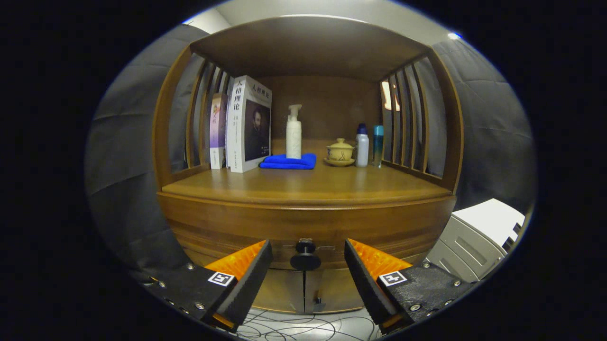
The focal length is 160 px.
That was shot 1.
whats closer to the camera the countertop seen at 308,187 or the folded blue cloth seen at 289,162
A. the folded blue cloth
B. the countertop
B.
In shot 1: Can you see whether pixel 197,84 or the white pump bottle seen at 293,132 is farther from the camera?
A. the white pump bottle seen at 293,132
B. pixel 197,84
A.
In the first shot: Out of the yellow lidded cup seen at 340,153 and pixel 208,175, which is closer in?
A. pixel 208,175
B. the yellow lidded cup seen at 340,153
A.
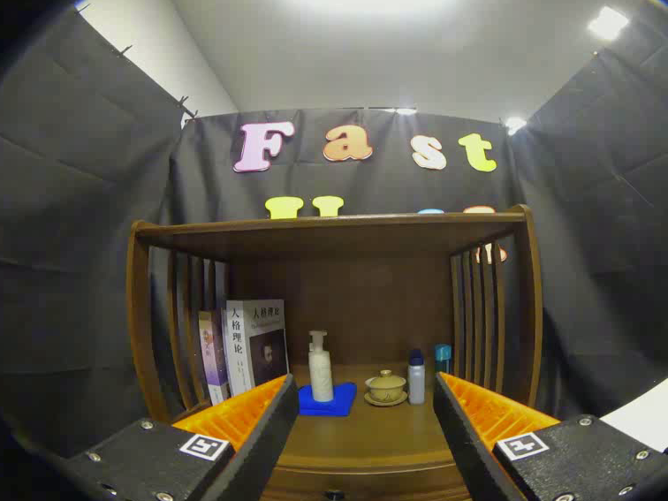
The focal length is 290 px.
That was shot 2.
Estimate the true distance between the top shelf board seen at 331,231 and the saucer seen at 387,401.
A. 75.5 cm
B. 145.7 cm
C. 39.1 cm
C.
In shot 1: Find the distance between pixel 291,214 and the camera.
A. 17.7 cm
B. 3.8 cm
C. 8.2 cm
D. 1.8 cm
A.
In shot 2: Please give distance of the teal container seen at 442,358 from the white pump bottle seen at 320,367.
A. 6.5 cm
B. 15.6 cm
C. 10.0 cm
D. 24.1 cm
D.
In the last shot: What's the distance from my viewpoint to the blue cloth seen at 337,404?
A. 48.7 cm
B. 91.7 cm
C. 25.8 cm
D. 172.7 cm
A.
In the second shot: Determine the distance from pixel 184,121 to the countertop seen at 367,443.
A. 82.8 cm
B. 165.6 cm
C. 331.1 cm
B.
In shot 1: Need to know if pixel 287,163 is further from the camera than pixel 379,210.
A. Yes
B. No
A.
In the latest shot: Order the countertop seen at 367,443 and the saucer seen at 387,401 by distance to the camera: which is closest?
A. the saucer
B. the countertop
B.
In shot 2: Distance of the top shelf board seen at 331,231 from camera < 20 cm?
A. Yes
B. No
B.
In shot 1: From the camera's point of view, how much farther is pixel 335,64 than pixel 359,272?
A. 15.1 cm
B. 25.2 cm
B.
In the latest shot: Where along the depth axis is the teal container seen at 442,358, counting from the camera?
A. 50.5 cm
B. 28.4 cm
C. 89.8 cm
A.
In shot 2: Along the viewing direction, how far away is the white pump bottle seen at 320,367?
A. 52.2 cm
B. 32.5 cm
A.
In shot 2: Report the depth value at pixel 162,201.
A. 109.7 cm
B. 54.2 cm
A.
